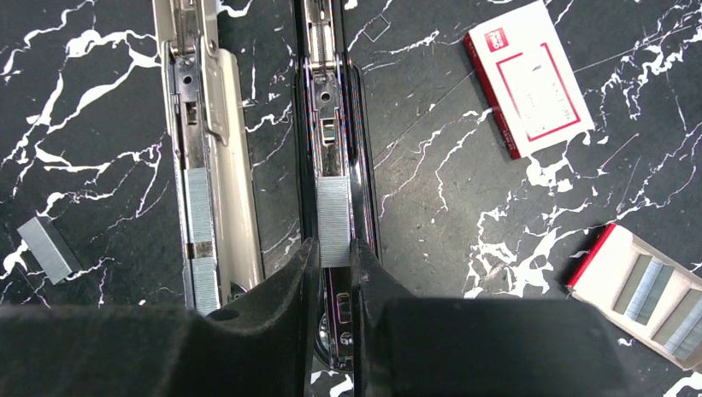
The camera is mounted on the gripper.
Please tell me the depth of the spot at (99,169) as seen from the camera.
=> about 20.0 centimeters
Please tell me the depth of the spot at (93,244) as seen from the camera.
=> about 20.0 centimeters
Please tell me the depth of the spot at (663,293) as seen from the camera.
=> about 17.6 centimeters
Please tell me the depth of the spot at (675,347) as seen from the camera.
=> about 17.6 centimeters
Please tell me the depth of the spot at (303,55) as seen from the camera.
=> about 16.9 centimeters
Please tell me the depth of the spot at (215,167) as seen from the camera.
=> about 17.7 centimeters
